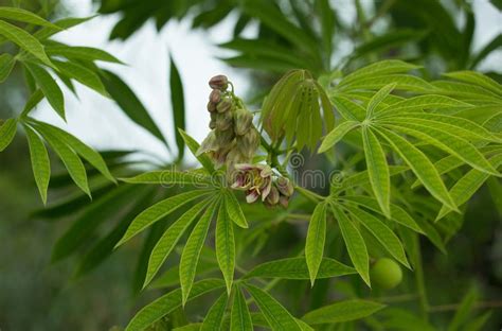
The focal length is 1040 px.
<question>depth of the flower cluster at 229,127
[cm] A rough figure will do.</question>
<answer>59 cm</answer>
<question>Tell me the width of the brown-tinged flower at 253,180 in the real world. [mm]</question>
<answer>24 mm</answer>
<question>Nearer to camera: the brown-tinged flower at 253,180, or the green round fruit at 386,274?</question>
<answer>The brown-tinged flower</answer>
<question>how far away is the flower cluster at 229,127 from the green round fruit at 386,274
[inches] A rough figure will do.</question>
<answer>7 in</answer>
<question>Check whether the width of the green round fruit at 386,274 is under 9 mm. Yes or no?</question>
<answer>No</answer>
